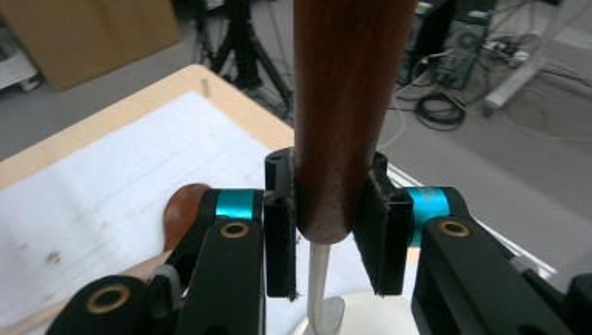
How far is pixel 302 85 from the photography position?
0.230 ft

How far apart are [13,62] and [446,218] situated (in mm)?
2295

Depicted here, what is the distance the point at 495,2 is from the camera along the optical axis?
1.483 metres

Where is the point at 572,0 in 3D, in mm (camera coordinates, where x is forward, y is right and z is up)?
(1288, 1056, 637)

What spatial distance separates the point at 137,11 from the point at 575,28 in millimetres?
2436

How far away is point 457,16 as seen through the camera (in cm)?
141.9

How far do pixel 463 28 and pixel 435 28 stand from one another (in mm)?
119

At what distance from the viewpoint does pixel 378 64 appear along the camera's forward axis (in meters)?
0.062

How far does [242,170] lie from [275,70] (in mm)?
1070

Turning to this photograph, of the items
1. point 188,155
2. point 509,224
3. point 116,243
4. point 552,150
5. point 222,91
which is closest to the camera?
point 116,243

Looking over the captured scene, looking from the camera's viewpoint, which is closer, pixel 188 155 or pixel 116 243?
pixel 116 243

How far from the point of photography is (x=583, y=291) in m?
0.055

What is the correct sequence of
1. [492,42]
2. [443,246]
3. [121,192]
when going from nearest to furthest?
[443,246] < [121,192] < [492,42]

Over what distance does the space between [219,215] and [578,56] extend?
7.635 ft

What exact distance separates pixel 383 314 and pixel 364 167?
1.140ft

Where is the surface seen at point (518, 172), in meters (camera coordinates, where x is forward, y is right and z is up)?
(1.308, 0.861, -0.018)

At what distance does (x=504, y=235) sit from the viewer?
45.15 inches

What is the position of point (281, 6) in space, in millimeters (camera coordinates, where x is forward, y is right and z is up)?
(2247, -100, 1087)

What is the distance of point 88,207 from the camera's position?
496 millimetres

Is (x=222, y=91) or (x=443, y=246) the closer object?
(x=443, y=246)

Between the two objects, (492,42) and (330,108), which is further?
(492,42)

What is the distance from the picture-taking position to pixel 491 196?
1.245 meters

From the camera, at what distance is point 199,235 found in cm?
7.6
